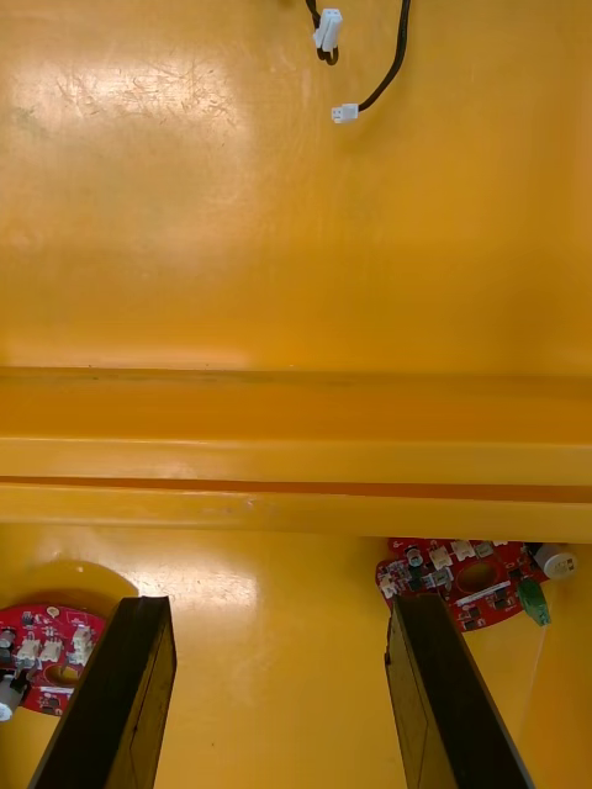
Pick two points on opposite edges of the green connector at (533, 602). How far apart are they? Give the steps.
Actual span: about 1.1 cm
Endpoints: (523, 607), (544, 598)
Apparent span = sqrt((544 - 523)^2 + (607 - 598)^2) = 23 px
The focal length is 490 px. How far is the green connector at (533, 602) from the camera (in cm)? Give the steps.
Distance = focal length * actual span / apparent span = 490 * 1.1 / 23 = 23.4 cm
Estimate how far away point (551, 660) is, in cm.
25.3
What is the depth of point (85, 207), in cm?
19.6
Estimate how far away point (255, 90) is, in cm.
18.4
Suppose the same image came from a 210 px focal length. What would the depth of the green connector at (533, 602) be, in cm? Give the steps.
Distance = focal length * actual span / apparent span = 210 * 1.1 / 23 = 10.0 cm
